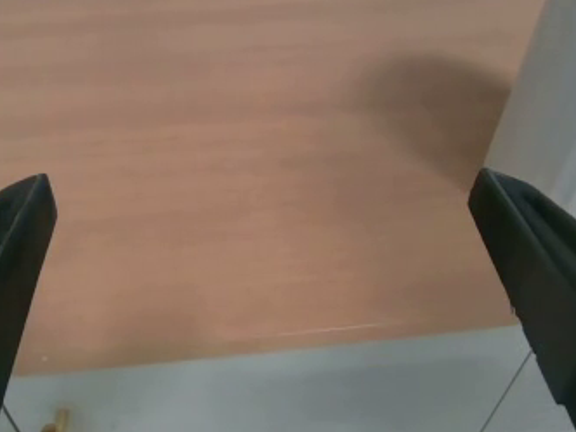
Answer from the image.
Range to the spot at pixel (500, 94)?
57.0 centimeters from the camera.

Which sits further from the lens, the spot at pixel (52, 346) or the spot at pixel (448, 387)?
The spot at pixel (448, 387) lies farther out.

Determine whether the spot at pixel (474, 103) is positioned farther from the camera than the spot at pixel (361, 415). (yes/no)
Yes.

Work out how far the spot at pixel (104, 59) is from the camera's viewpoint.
Maybe 58.9 centimeters.

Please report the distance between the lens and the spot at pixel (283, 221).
Its depth is about 41.9 centimeters.

